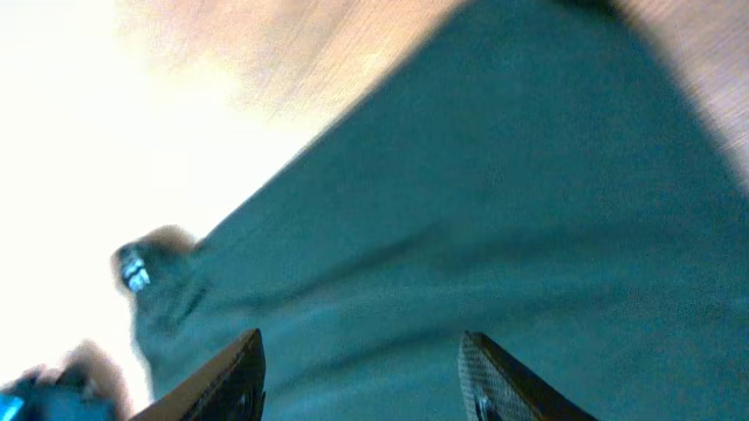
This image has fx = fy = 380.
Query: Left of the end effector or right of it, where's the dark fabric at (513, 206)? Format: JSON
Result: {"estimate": "right"}
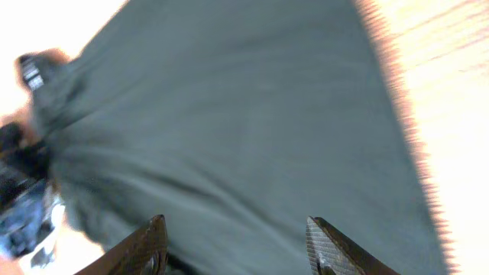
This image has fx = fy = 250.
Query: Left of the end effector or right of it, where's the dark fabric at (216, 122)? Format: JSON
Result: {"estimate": "left"}
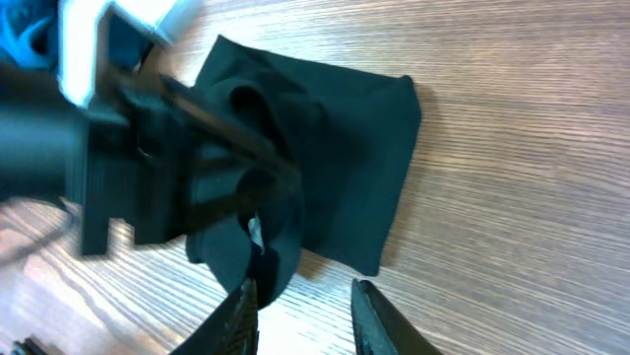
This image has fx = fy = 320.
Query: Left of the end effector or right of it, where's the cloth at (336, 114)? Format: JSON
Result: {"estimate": "right"}
